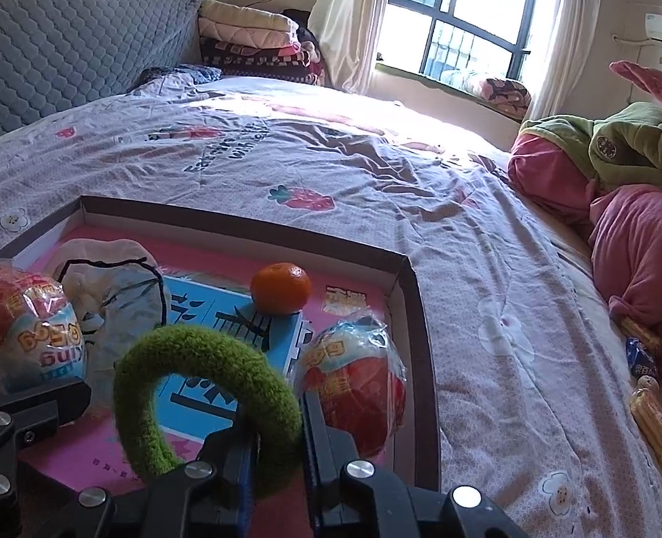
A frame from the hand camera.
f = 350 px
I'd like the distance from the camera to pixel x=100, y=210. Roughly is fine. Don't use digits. Twenty-seven centimetres.
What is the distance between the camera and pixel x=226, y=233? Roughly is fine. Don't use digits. Twenty-seven centimetres.
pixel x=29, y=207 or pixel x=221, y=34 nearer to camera Pixel x=29, y=207.
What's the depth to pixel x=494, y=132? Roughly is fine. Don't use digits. Two hundred fifty-three centimetres.
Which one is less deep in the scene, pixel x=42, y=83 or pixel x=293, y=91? Pixel x=42, y=83.
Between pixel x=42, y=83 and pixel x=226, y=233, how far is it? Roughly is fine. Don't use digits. Eighty-seven centimetres.
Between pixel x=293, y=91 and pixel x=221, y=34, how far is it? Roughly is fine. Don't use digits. Eighty-one centimetres.
